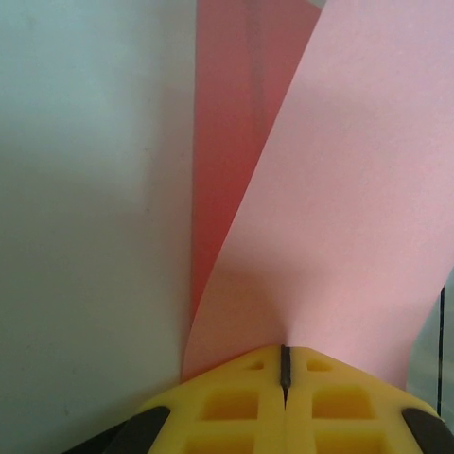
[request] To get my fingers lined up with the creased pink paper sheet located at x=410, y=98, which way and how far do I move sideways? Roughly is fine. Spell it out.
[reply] right thirty-seven millimetres
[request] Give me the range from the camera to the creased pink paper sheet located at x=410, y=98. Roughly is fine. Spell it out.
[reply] one hundred nine millimetres
